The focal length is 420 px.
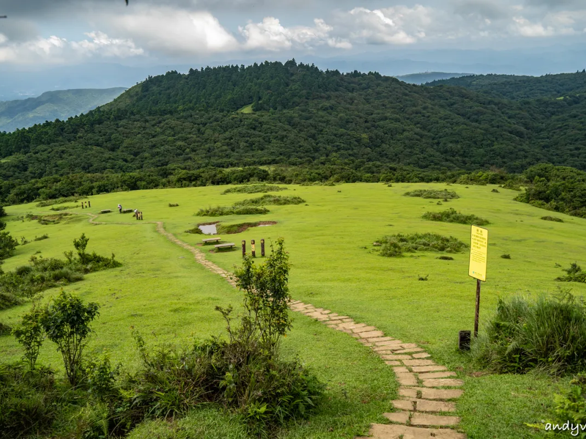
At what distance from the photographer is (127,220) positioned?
1614 inches

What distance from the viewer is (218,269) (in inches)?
826

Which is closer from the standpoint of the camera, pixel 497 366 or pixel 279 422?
pixel 279 422

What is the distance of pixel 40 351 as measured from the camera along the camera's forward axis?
35.4 ft

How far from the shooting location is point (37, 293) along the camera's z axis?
18.4m

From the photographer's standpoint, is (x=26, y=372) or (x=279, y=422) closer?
(x=279, y=422)

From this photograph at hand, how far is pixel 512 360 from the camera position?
803 centimetres

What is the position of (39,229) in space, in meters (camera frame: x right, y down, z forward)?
(-24.25, 0.92, 41.49)

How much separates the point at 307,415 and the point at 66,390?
438 centimetres

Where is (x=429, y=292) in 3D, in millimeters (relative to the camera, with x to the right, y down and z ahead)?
(4980, 2681, 15365)

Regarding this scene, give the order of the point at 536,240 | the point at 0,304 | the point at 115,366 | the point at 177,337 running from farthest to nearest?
the point at 536,240
the point at 0,304
the point at 177,337
the point at 115,366

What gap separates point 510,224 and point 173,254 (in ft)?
88.7

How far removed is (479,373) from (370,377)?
2.10m

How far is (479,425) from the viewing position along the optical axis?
19.3 ft

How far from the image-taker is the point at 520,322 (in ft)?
26.9

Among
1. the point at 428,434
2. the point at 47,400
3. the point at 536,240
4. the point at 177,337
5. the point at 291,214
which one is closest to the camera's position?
the point at 428,434

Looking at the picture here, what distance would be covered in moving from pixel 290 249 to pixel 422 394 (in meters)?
17.7

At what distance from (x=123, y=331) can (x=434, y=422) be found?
929cm

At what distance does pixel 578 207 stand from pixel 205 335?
51.1 meters

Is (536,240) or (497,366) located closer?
(497,366)

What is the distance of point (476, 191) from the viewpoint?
57042 mm

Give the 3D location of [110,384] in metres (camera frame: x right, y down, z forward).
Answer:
(-3.06, 2.77, 7.22)

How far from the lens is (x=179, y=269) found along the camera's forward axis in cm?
2151
